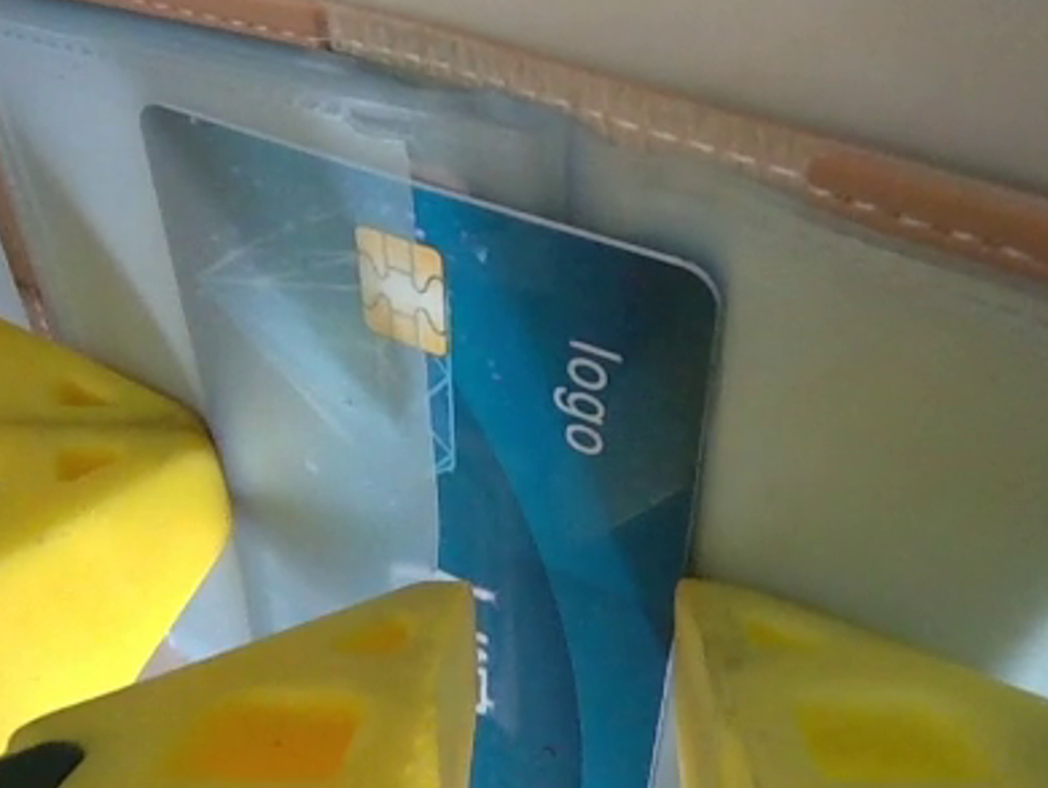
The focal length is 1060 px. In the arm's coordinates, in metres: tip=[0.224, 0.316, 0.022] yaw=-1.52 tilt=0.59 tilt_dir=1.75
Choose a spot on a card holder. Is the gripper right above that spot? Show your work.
Card holder: at (595, 100)
Where the gripper would land: (593, 612)
Offset right in the picture ~ -0.003 m
Offset up in the picture ~ 0.048 m
Picture right, in the arm's axes = (cos(yaw), sin(yaw)) = (cos(-1.52), sin(-1.52)) = (0.051, -0.999)
Picture up, in the arm's axes = (-sin(yaw), cos(yaw)) = (0.999, 0.051)
Move = offset right * picture right + offset up * picture up = -0.003 * (0.051, -0.999) + 0.048 * (0.999, 0.051) = (0.048, 0.005) m
New position = tip + move = (0.224, 0.316) + (0.048, 0.005) = (0.272, 0.321) m
Length of the move = sqrt(0.048**2 + 0.005**2) = 0.048 m
Lined up (within 0.02 m)? 0.048 >= 0.02, so no
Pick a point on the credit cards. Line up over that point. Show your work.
Credit cards: at (562, 420)
Where the gripper would land: (593, 612)
Offset right in the picture ~ -0.004 m
Offset up in the picture ~ 0.020 m
Picture right, in the arm's axes = (cos(yaw), sin(yaw)) = (cos(-1.52), sin(-1.52)) = (0.051, -0.999)
Picture up, in the arm's axes = (-sin(yaw), cos(yaw)) = (0.999, 0.051)
Move = offset right * picture right + offset up * picture up = -0.004 * (0.051, -0.999) + 0.020 * (0.999, 0.051) = (0.020, 0.005) m
New position = tip + move = (0.224, 0.316) + (0.020, 0.005) = (0.244, 0.321) m
Length of the move = sqrt(0.020**2 + 0.005**2) = 0.021 m
Lined up before the move (within 0.02 m)? 0.021 >= 0.02, so no
